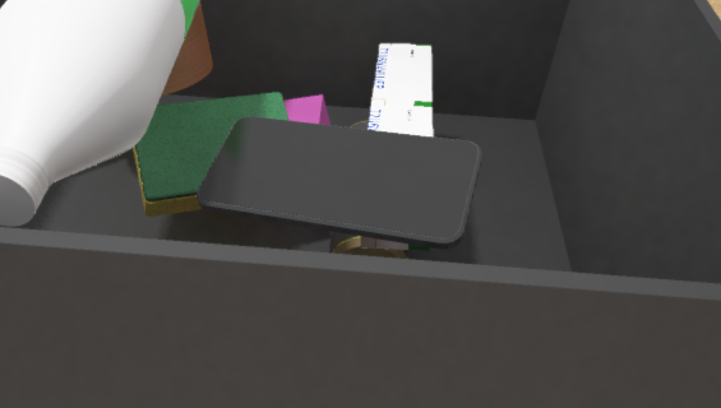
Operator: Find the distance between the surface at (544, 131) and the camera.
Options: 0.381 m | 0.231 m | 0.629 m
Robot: 0.629 m
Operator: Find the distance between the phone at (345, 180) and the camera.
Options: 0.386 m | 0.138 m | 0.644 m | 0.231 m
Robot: 0.386 m
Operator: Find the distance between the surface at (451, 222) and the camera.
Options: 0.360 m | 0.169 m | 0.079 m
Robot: 0.360 m
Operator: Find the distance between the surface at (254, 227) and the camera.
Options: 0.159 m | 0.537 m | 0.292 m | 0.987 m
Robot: 0.537 m
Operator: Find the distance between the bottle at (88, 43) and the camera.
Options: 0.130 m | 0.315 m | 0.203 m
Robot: 0.315 m
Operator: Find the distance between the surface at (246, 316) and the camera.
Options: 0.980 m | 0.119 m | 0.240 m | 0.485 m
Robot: 0.240 m
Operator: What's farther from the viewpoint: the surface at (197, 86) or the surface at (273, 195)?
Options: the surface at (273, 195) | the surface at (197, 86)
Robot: the surface at (197, 86)
